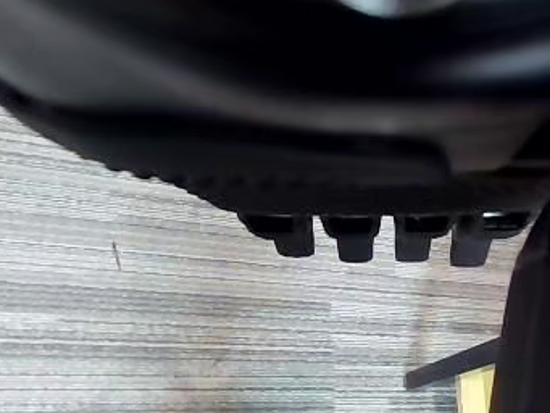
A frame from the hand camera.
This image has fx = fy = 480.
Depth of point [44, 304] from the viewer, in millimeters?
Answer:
528 millimeters
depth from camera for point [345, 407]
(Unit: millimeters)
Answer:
513 millimeters
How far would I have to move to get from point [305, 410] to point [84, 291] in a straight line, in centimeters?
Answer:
25.6 centimeters
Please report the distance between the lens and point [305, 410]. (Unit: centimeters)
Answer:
50.7 centimeters
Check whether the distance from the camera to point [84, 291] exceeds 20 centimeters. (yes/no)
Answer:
yes
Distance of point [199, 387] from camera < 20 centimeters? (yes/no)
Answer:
no
